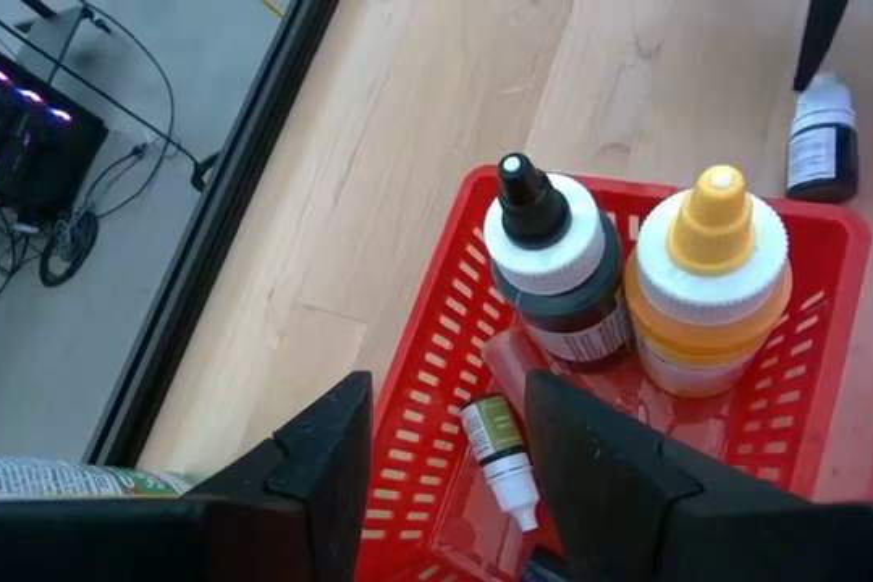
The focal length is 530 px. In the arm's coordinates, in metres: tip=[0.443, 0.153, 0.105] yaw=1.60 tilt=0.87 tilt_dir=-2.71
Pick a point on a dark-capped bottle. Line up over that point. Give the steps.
Dark-capped bottle: pixel (555, 277)
Where the gripper would land: (541, 451)
Gap right in the picture ≈ 0.024 m
Gap up in the picture ≈ 0.025 m
Picture right, in the arm's axes = (cos(yaw), sin(yaw)) = (cos(1.60), sin(1.60)) = (-0.029, 1.000)
Picture up, in the arm's axes = (-sin(yaw), cos(yaw)) = (-1.000, -0.029)
Move = gap right * picture right + gap up * picture up = 0.024 * (-0.029, 1.000) + 0.025 * (-1.000, -0.029) = (-0.026, 0.023) m
Goal = tip + move = (0.443, 0.153) + (-0.026, 0.023) = (0.417, 0.176) m
Distance to move = sqrt((-0.026)^2 + 0.023^2) = 0.035 m
Lined up before the move (within 0.02 m)? 0.035 >= 0.02, so no
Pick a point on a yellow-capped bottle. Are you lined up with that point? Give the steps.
Yellow-capped bottle: pixel (713, 277)
Where the gripper would land: (541, 451)
Gap right in the picture ≈ 0.054 m
Gap up in the picture ≈ 0.016 m
Picture right, in the arm's axes = (cos(yaw), sin(yaw)) = (cos(1.60), sin(1.60)) = (-0.029, 1.000)
Picture up, in the arm's axes = (-sin(yaw), cos(yaw)) = (-1.000, -0.029)
Move = gap right * picture right + gap up * picture up = 0.054 * (-0.029, 1.000) + 0.016 * (-1.000, -0.029) = (-0.018, 0.054) m
Goal = tip + move = (0.443, 0.153) + (-0.018, 0.054) = (0.425, 0.207) m
Distance to move = sqrt((-0.018)^2 + 0.054^2) = 0.057 m
Lined up (within 0.02 m)? 0.057 >= 0.02, so no
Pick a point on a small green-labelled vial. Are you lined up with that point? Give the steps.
Small green-labelled vial: pixel (498, 461)
Where the gripper would land: (541, 451)
Gap right in the picture ≈ -0.011 m
Gap up in the picture ≈ -0.005 m
Picture right, in the arm's axes = (cos(yaw), sin(yaw)) = (cos(1.60), sin(1.60)) = (-0.029, 1.000)
Picture up, in the arm's axes = (-sin(yaw), cos(yaw)) = (-1.000, -0.029)
Move = gap right * picture right + gap up * picture up = -0.011 * (-0.029, 1.000) + (-0.005) * (-1.000, -0.029) = (0.005, -0.011) m
Goal = tip + move = (0.443, 0.153) + (0.005, -0.011) = (0.448, 0.142) m
Distance to move = sqrt(0.005^2 + (-0.011)^2) = 0.012 m
Lined up (within 0.02 m)? 0.012 < 0.02, so yes
